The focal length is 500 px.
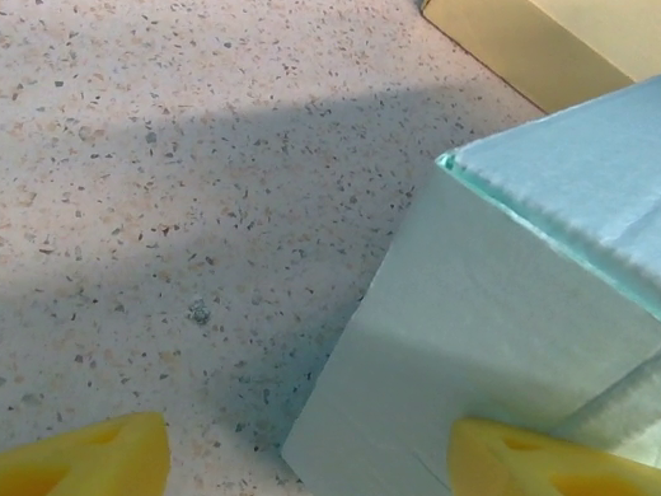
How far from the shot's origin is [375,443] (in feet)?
0.376

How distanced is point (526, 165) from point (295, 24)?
0.196 meters

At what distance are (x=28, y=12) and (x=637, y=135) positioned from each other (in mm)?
212

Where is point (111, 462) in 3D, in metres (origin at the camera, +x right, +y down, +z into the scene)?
(-0.032, 0.031, 0.069)

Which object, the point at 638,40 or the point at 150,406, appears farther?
the point at 638,40

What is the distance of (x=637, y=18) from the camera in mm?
290

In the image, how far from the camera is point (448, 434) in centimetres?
9.6

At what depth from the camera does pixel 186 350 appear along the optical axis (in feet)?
0.532

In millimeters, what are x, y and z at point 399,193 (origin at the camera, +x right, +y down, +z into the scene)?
(31, -24, 226)

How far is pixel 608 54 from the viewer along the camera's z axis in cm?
26.2

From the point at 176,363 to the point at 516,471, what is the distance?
0.387ft

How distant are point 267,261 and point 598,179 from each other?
0.415ft

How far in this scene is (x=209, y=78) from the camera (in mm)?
210

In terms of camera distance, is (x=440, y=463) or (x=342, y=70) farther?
(x=342, y=70)

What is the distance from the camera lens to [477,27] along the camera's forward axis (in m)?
0.274

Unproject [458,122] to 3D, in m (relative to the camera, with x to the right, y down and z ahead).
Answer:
(0.066, -0.065, 0.260)

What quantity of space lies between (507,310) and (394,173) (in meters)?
0.159

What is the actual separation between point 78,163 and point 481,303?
0.153m

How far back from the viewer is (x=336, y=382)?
0.117 m

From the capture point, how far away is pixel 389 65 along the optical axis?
25.7 centimetres

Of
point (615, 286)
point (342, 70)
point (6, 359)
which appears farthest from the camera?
point (342, 70)

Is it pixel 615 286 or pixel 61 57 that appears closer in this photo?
pixel 615 286

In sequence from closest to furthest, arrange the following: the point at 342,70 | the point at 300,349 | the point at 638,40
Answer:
the point at 300,349
the point at 342,70
the point at 638,40
